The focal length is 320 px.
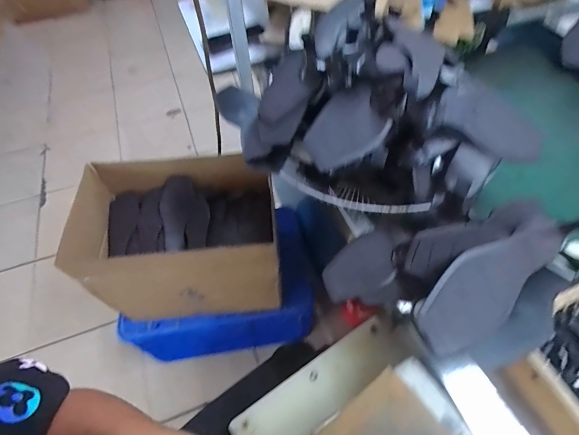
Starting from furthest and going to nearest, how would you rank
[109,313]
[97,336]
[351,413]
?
[109,313], [97,336], [351,413]

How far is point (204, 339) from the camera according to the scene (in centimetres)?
100.6

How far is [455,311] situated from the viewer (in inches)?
16.11

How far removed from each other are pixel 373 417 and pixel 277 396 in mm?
195

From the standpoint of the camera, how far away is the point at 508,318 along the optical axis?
1.248ft

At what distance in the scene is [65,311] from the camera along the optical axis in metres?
1.473

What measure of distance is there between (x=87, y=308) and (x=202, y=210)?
3.571ft

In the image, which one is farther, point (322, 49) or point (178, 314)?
point (178, 314)

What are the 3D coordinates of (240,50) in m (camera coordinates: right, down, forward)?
(-0.110, -0.380, 0.726)

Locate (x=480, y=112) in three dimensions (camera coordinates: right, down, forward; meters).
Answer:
(0.594, -0.326, 0.995)

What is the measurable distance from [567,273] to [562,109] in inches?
28.39

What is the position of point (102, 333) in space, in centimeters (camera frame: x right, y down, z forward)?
(-68.5, 42.4, 116.7)

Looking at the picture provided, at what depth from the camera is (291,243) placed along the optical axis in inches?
44.50

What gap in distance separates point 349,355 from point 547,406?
0.255 metres

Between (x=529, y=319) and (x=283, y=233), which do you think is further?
(x=283, y=233)

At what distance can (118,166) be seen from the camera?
0.795 metres

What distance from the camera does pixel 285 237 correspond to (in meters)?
1.126

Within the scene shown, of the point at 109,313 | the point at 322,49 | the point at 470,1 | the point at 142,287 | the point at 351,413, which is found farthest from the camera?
the point at 109,313

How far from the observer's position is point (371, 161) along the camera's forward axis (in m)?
0.411

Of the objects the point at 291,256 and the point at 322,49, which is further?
the point at 291,256

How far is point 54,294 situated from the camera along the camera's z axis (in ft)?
4.717

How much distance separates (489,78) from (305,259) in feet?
2.635

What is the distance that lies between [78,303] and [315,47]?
158.3 cm
